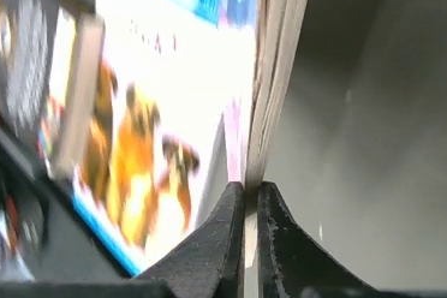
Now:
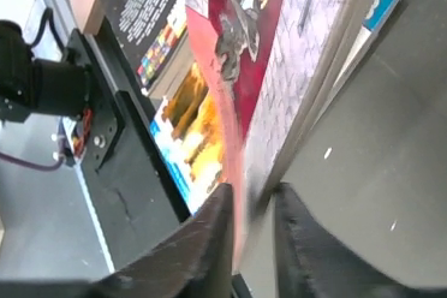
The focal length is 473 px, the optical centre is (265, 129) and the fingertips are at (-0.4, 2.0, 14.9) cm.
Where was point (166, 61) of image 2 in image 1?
[60, 129]
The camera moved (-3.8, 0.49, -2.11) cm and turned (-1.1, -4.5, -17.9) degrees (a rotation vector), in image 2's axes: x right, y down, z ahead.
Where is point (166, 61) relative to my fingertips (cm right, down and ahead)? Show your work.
Match in image 1: (60, 129)
Lens distortion: small
Corrected for the turn = (60, 129) rotated by (1.1, 4.5, 17.9) degrees = (113, 65)
Disparity in x = 113 - 166 = -53 px
Pixels from centre = 113 - 265 = -152 px
Depth = (focal length * move right - pixels from centre * move ahead) / disparity = (473 * (-3.8) - (-152) * (-2.11)) / (-53) = (-1797.4 - 320.72) / (-53) = -2118.12 / (-53) = 40.0 cm
Right of the camera = (x - centre x) * depth / focal length = (166 - 265) * 40.0 / 473 = -8.4 cm
Down from the camera = (y - centre y) * depth / focal length = (61 - 129) * 40.0 / 473 = -5.8 cm
From the fingertips = (right, down, depth) - fingertips = (-8.4, -5.8, 40.0) - (-0.4, 2.0, 14.9) = (-8.0, -7.8, 25.1) cm
If I closed now, would that point be between the fingertips? no
